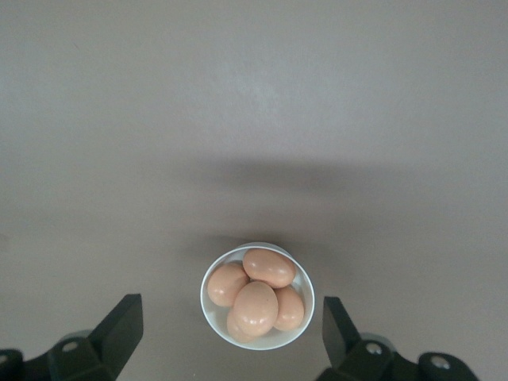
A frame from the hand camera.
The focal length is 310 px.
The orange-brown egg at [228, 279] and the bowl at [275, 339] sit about 8.5 centimetres from each other.
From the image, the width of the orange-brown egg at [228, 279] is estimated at 4.6 centimetres.
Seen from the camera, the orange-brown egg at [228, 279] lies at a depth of 31.9 centimetres.
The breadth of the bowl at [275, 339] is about 11.8 centimetres.
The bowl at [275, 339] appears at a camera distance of 33.0 centimetres.
